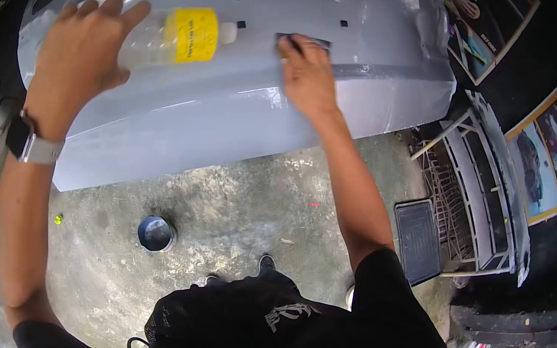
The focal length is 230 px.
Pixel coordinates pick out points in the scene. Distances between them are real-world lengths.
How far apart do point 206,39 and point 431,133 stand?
229.5 centimetres

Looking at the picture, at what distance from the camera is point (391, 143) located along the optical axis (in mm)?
1999

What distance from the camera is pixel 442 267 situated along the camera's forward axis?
1.658 meters

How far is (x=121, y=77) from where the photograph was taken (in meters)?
0.196

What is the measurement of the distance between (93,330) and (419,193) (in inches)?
117.82

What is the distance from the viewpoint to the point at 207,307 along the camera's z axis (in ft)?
0.986

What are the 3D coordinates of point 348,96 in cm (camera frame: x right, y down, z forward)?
(15.0, -16.2, 45.2)

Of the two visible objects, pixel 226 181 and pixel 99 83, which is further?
pixel 226 181

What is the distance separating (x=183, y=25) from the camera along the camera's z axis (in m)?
0.207

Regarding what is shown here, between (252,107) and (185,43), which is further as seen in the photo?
(252,107)

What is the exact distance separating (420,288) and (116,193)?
2.645 metres

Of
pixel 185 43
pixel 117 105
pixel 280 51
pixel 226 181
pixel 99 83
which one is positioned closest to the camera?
pixel 99 83

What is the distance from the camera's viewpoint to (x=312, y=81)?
0.359m

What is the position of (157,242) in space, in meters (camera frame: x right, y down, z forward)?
(-0.719, 0.412, 1.211)

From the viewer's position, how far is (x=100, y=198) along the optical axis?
1.395 meters

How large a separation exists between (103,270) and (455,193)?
3.213 meters

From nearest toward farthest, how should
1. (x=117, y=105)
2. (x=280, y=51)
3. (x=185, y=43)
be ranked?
(x=185, y=43) → (x=117, y=105) → (x=280, y=51)

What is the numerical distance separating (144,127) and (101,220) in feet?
4.935

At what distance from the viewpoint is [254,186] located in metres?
1.639

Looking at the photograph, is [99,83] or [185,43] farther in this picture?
[185,43]

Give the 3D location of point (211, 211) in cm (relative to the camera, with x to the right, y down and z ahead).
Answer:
(-45.1, 25.6, 151.4)

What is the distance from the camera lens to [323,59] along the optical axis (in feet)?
1.206

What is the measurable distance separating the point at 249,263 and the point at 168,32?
1.463m
